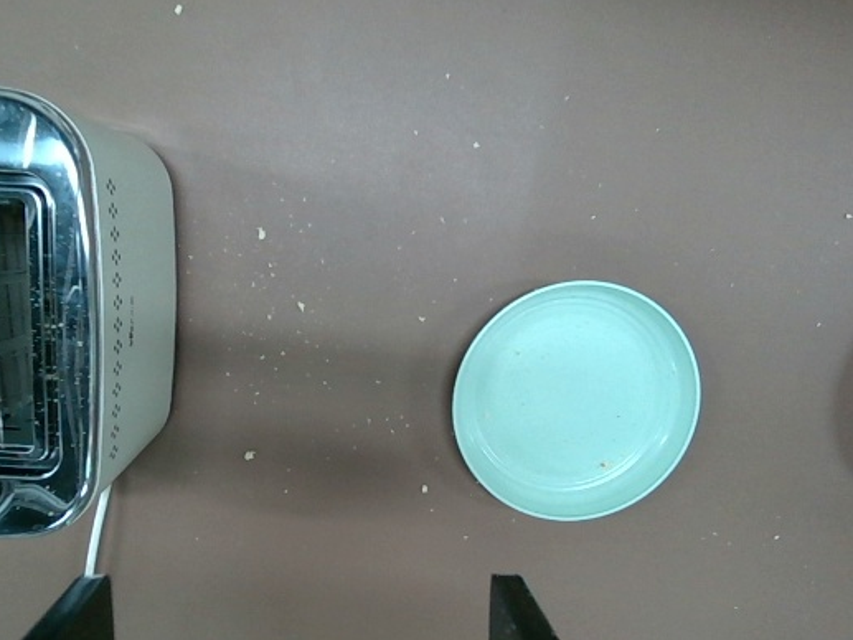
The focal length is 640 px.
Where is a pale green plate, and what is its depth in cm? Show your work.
Pixel: (578, 385)
Edge pixels: (454, 400), (700, 400)
Apparent size = 700 − 454 = 246 px
Physical size ≈ 19.9 cm
Depth = focal length × physical size / apparent size = 640 × 19.9 / 246 = 51.8 cm
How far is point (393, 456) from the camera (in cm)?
54.1
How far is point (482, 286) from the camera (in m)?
0.515
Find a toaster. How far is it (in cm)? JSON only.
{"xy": [47, 207], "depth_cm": 32.8}
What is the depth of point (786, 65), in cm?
48.2
